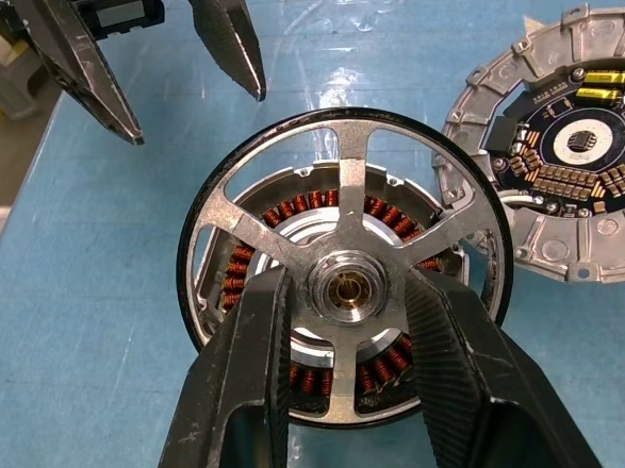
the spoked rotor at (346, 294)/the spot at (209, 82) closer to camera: spoked rotor at (346, 294)
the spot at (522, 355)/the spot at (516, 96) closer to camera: spot at (522, 355)
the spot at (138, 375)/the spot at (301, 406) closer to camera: spot at (301, 406)
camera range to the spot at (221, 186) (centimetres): 9
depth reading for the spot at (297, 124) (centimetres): 10
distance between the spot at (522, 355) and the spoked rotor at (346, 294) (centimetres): 4
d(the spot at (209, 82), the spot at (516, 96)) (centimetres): 18
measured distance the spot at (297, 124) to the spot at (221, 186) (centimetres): 2
